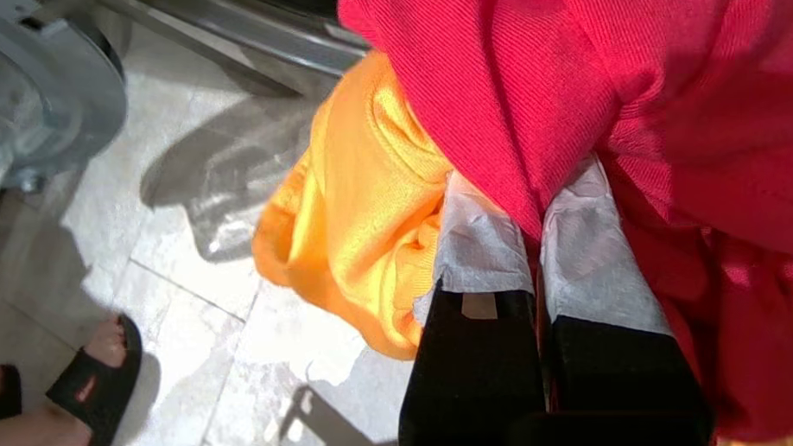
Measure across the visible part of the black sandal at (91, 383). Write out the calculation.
Real size: about 11.9 cm
Edge pixels: (63, 372), (129, 399)
Size in pixels = sqrt((129 - 63)^2 + (399 - 372)^2) = 71 px
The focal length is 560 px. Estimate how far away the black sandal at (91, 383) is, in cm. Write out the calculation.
Depth = focal length * real size / size in pixels = 560 * 11.9 / 71 = 93.9 cm
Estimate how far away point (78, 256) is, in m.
1.145
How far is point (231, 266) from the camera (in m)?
0.978
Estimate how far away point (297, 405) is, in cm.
85.8
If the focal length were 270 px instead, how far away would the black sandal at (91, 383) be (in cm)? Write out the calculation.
Depth = focal length * real size / size in pixels = 270 * 11.9 / 71 = 45.3 cm
